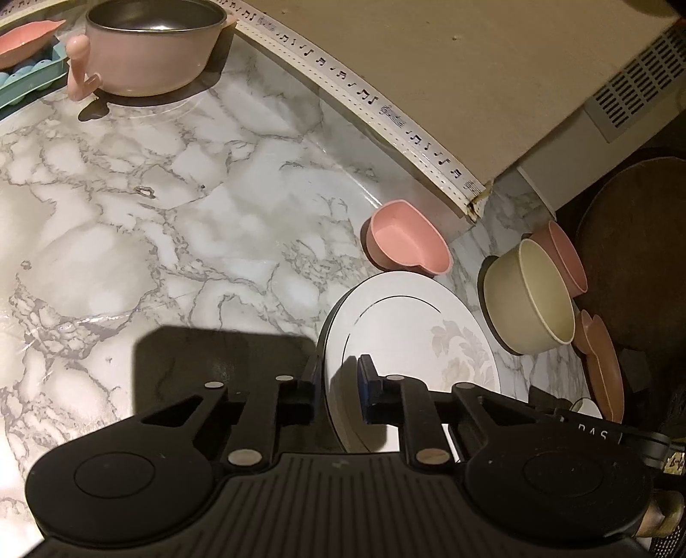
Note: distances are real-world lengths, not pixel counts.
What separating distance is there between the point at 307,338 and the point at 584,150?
17.92 inches

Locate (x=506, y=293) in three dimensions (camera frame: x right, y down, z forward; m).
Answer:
(0.147, 0.007, 0.256)

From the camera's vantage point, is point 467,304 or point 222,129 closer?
point 222,129

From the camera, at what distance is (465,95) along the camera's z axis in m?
0.194

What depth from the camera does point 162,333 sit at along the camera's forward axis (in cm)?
14.5

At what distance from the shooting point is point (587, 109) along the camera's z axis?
0.292 meters

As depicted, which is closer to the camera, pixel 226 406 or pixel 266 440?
pixel 266 440

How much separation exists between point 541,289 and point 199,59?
41.0cm

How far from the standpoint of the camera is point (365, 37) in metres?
0.199

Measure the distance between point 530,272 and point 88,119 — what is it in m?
0.447

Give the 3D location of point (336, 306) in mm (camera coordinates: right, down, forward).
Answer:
(-2, 13, 195)

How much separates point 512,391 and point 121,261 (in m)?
0.326

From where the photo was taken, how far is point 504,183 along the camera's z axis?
42.6 centimetres

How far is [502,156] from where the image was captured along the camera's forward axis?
0.209m

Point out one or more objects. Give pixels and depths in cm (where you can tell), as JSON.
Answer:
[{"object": "marble-patterned tabletop", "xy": [172, 206], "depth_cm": 17.7}, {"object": "teal tray", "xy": [30, 82]}]

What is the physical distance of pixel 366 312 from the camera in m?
0.194

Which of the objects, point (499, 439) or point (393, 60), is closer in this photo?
point (499, 439)

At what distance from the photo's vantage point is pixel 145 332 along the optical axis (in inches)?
5.54
